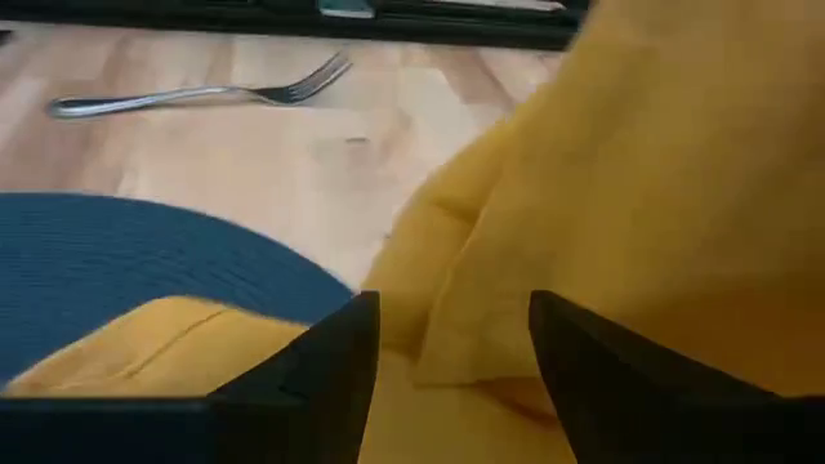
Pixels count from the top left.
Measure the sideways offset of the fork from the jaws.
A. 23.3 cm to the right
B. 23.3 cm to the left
B
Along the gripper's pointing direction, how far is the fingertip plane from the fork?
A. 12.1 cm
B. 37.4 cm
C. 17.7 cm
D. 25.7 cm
C
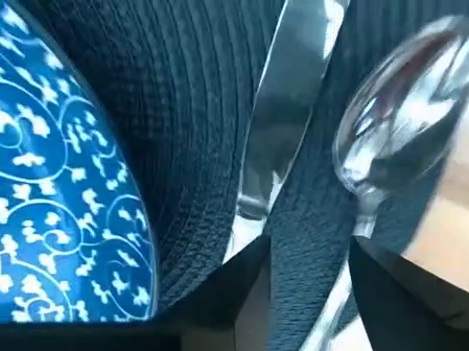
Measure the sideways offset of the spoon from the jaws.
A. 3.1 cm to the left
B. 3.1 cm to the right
B
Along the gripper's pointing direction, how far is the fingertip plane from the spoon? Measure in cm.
1.6 cm
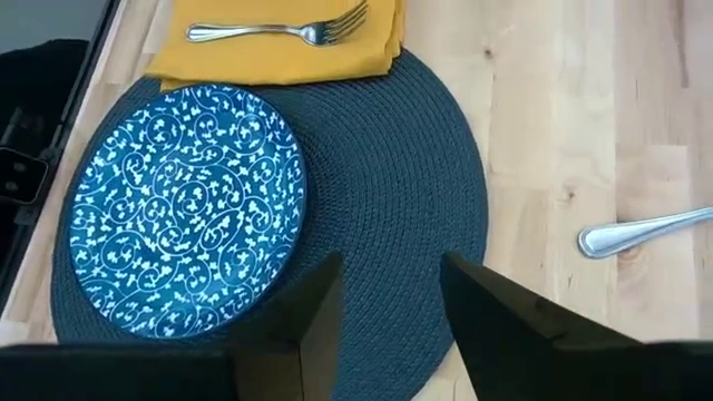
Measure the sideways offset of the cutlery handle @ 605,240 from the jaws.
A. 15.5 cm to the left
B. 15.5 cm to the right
B
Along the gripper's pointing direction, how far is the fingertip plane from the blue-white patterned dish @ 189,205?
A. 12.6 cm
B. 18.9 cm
B
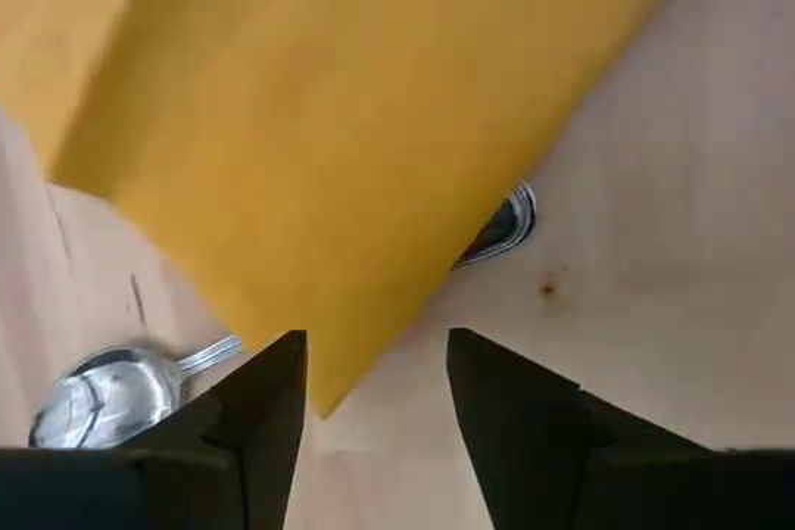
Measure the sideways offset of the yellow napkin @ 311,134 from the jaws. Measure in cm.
1.8 cm to the left
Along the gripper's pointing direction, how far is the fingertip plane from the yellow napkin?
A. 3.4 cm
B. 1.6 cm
A
